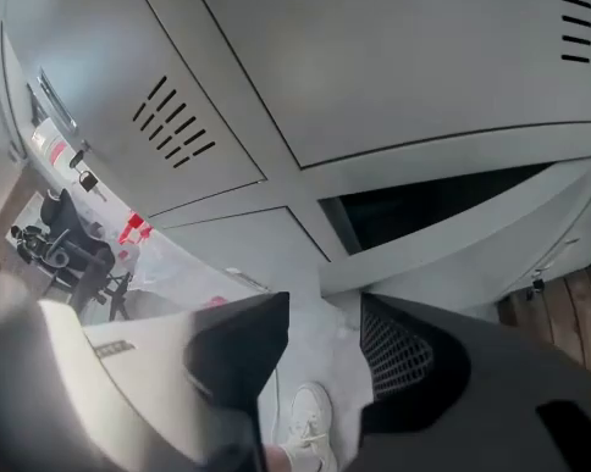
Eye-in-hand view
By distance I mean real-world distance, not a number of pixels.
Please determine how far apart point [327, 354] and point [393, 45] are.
Roughly 63.8 cm in a straight line.
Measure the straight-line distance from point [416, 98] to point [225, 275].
47.4 cm
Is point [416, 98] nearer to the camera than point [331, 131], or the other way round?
Point [416, 98] is closer to the camera.
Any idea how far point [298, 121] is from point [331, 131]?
approx 2.0 cm
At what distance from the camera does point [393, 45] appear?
Roughly 4.7 cm from the viewpoint.
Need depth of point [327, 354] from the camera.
Its depth is about 50.9 cm.
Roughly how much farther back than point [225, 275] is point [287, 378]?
The gap is 8.2 cm.
